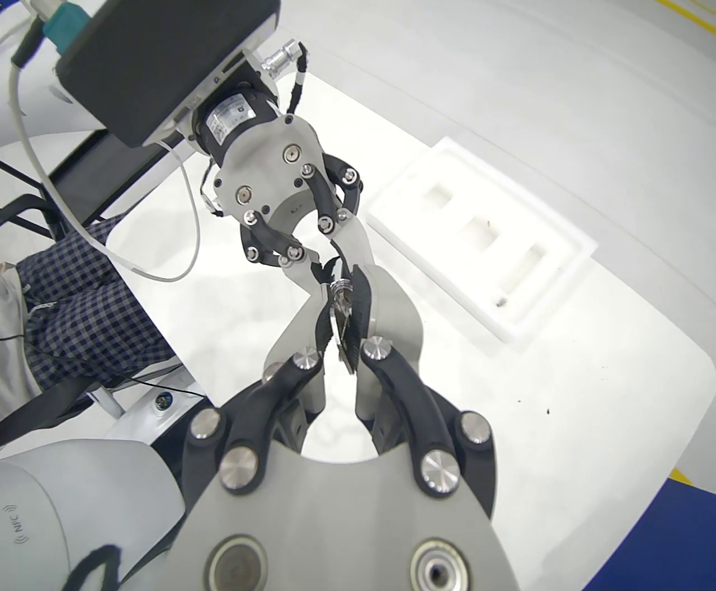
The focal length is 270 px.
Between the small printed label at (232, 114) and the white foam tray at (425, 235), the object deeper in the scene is the white foam tray.
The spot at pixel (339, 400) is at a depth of 416 millimeters.
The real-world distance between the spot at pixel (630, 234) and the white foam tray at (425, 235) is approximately 1146 millimeters.
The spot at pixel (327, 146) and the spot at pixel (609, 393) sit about 639 millimeters from each other.
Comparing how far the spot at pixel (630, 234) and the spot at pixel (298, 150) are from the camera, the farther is the spot at pixel (630, 234).
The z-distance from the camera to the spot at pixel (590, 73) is 1189 millimeters.
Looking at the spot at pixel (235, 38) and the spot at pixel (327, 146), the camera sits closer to the spot at pixel (235, 38).
